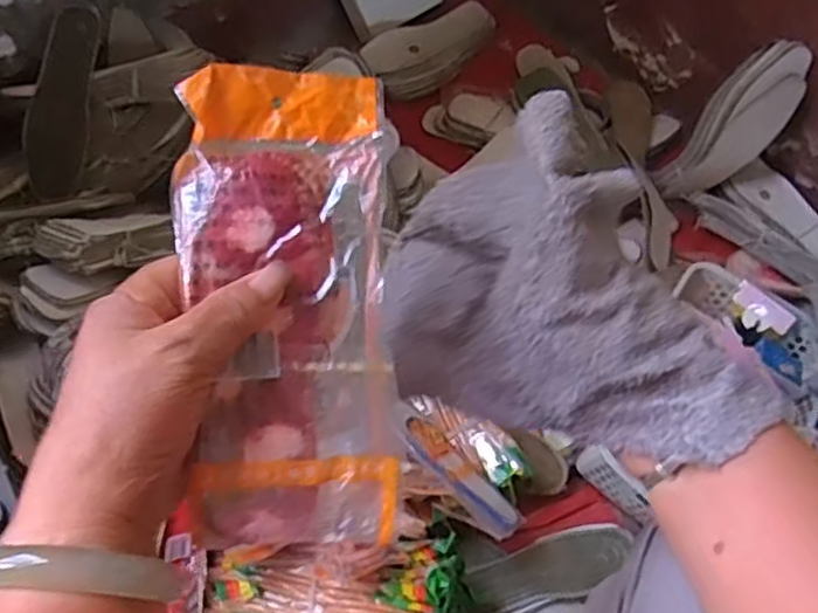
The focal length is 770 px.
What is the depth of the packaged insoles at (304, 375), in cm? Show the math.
Endpoints: (280, 68), (286, 544)
Physical span: about 20.2 cm
Span in the image = sqrt((286 - 280)^2 + (544 - 68)^2) = 476 px
Depth = focal length * physical span / span in the image = 770 * 20.2 / 476 = 32.7 cm
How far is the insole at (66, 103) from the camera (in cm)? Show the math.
Endpoints: (74, 4), (47, 199)
Physical span: about 22.3 cm
Span in the image = sqrt((74 - 47)^2 + (199 - 4)^2) = 197 px
Depth = focal length * physical span / span in the image = 770 * 22.3 / 197 = 87.2 cm
